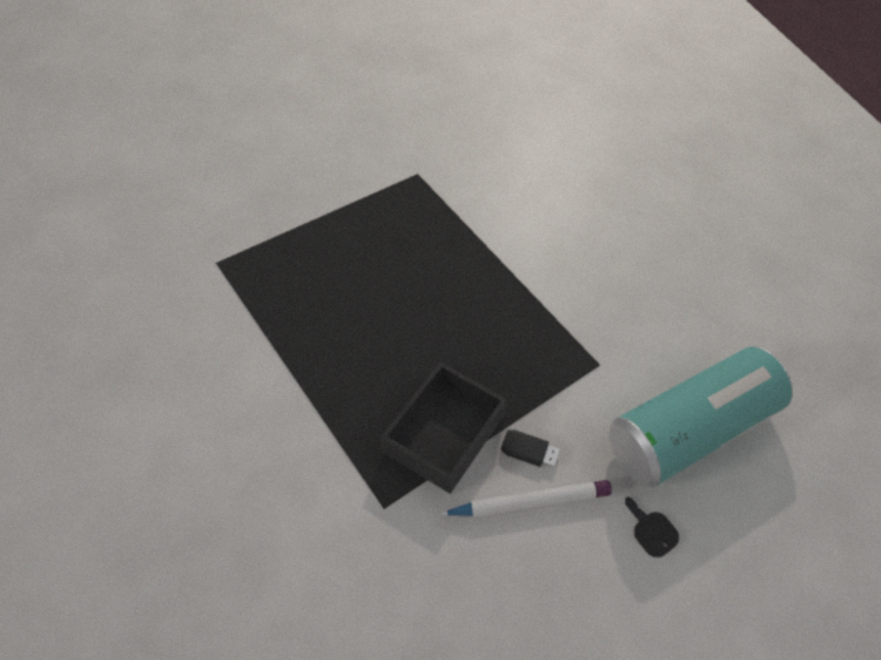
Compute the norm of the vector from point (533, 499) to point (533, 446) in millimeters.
41
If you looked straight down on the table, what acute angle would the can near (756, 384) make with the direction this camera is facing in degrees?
61
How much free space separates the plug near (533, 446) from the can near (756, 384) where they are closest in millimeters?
36
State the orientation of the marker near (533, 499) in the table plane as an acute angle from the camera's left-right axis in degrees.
8
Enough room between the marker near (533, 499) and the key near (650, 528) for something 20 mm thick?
no
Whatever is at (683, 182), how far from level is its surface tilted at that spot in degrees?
0
